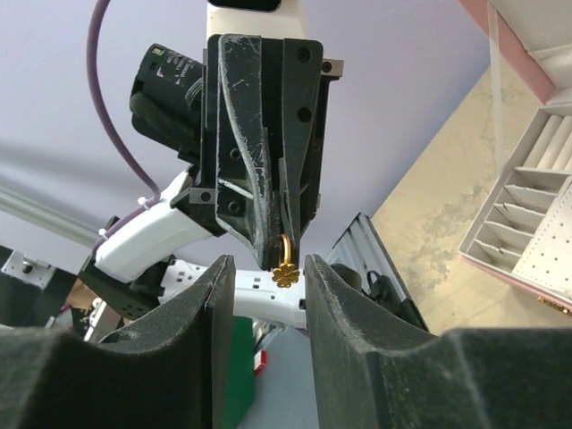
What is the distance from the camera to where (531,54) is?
0.37 m

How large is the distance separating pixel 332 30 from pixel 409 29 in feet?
0.41

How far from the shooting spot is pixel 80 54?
58.8 centimetres

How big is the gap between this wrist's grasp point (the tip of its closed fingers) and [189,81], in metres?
0.18

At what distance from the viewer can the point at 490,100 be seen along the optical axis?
59.8 cm

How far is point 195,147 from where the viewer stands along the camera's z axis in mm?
305

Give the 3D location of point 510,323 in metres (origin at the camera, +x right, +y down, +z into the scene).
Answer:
(0.234, 0.113, 0.407)

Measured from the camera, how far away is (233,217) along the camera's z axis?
0.22m

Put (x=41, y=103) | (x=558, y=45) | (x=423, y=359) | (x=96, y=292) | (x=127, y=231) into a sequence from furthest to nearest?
(x=41, y=103)
(x=96, y=292)
(x=127, y=231)
(x=558, y=45)
(x=423, y=359)

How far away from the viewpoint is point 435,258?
54.8 cm

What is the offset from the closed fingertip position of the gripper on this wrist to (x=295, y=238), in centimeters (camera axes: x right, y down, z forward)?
(1.0, -0.8, 1.1)

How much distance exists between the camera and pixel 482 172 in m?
0.54

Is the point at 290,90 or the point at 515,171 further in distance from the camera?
the point at 515,171

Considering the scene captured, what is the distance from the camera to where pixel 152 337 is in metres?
0.07

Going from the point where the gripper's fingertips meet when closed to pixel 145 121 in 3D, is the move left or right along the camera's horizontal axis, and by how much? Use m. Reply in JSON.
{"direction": "left", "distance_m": 0.102}

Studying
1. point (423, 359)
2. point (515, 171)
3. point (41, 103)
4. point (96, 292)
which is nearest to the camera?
point (423, 359)

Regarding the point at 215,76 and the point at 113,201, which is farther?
the point at 113,201

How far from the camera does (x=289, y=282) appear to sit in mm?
151

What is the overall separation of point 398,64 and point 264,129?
1.786 ft

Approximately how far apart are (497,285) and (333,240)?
0.41 m

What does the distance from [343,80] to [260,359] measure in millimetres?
612

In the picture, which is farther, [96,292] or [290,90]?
[96,292]

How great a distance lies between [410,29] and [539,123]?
324 millimetres

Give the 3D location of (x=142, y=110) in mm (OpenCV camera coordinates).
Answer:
(-105, -76, 281)

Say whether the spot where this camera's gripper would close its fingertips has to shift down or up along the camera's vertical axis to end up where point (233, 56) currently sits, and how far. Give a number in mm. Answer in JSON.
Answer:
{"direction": "up", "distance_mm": 98}

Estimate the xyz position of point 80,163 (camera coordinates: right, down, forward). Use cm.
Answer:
(-36.3, -9.1, 67.2)

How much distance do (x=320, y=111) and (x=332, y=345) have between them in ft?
0.59
